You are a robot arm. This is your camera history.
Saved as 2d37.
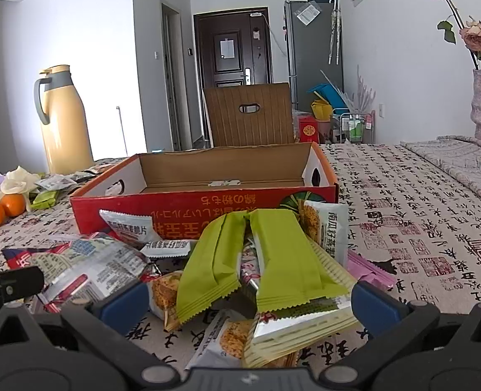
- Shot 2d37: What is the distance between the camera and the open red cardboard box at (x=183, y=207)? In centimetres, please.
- 34.1 centimetres
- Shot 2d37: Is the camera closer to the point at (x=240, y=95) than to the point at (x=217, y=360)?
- no
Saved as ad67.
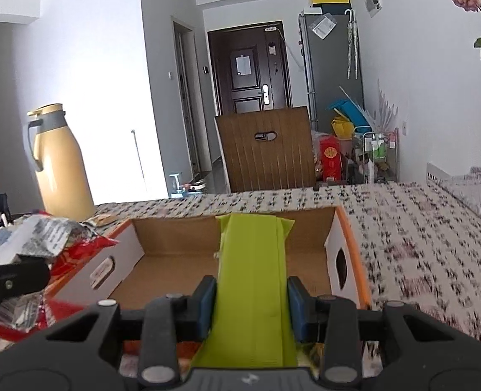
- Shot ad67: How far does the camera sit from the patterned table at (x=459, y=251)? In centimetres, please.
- 37.1 centimetres
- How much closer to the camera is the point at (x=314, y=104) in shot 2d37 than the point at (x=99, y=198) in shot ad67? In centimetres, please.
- 41.1 centimetres
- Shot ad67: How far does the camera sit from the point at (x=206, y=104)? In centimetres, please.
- 435.7 centimetres
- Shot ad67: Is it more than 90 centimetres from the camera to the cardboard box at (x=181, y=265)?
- no
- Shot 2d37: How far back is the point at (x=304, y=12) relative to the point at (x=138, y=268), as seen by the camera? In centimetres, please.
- 251.0 centimetres
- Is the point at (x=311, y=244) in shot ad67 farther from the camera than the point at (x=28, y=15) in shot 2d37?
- no
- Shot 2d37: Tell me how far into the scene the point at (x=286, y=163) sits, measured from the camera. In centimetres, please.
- 54.1 centimetres
